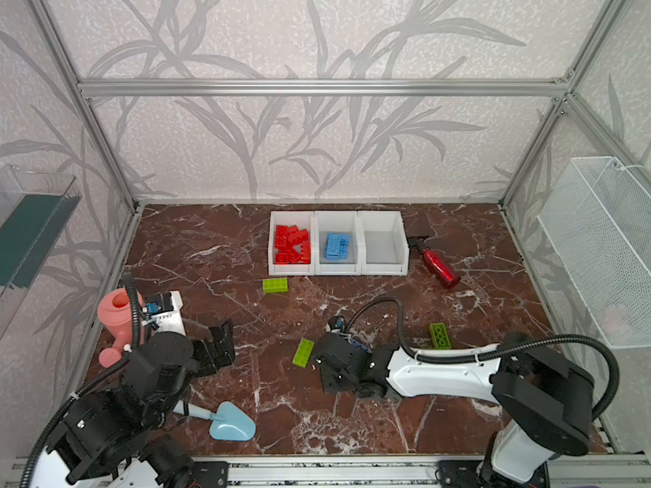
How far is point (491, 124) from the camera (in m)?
1.072
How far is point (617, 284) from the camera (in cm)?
80.7
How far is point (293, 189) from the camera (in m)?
1.240
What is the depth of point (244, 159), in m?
1.155
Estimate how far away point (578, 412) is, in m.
0.453
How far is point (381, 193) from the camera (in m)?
1.260
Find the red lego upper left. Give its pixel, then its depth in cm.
(294, 249), 109.3 cm
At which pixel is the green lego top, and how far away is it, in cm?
(270, 286), 101.8 cm
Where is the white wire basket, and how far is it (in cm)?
(621, 275), 80.9 cm
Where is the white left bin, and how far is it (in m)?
(300, 219), 1.106 m
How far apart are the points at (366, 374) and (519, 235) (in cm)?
82.2
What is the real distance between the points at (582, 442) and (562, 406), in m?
0.039
